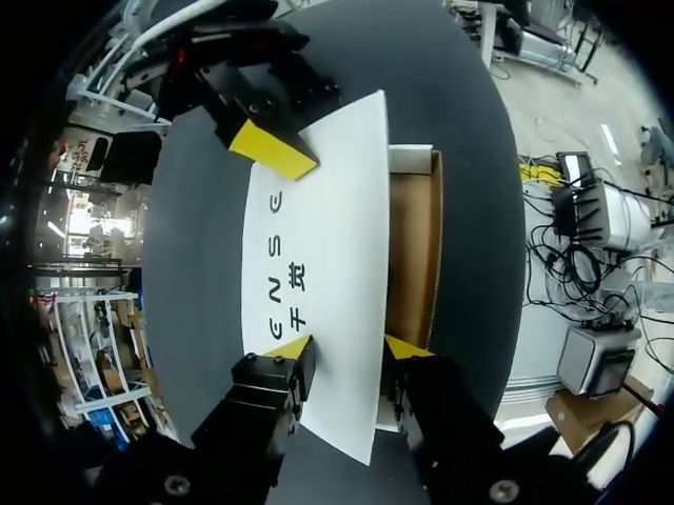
Input: Does this frame include the lid? Answer yes or no.
Output: yes
Input: Work out how far point <224, 268> is from the camera's viewpoint. Reply in plain English.
Output: The estimated depth of point <224, 268> from the camera is 24.6 centimeters.
Input: closer one? point <408, 390> / point <254, 325>
Reply in plain English.
Output: Weighing point <408, 390> against point <254, 325> for camera distance, the nearer is point <408, 390>.
